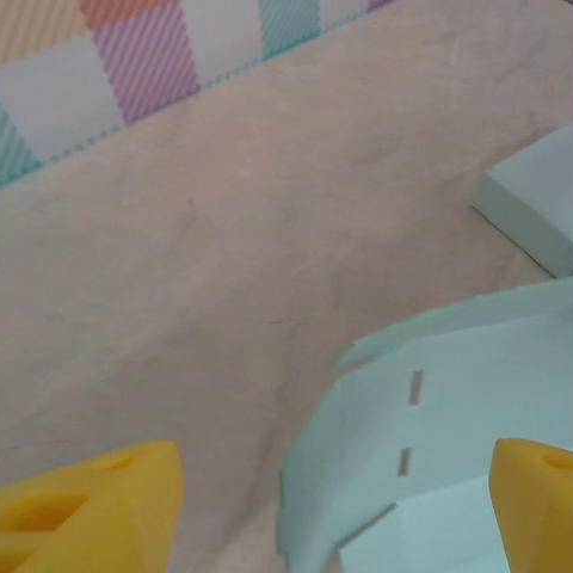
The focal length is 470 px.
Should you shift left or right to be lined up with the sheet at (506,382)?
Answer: right
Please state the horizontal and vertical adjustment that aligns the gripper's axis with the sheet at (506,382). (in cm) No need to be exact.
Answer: 8 right; 6 down
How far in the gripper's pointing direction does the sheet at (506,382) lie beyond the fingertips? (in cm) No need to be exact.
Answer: 11
